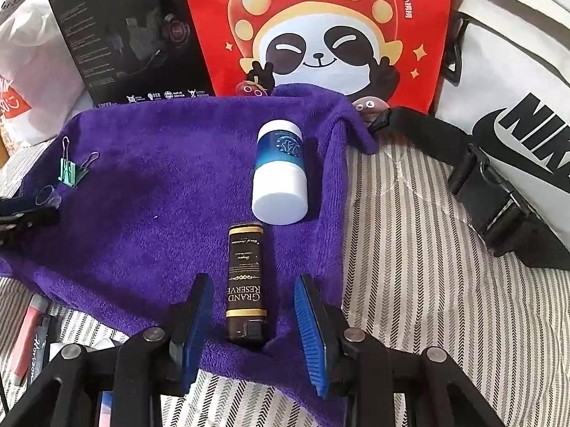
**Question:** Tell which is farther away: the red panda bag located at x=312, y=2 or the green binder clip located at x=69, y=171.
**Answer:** The more distant is the green binder clip.

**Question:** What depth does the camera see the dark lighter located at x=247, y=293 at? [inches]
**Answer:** 6.0 inches or so.

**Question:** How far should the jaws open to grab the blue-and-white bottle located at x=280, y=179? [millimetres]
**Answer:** I'd say 33 millimetres.

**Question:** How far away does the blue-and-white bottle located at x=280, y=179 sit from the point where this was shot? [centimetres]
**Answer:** That's 16.9 centimetres.

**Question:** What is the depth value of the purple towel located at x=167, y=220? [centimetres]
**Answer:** Approximately 20.8 centimetres.

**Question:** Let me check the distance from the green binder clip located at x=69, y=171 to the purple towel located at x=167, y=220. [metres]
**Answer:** Looks like 0.153 metres.

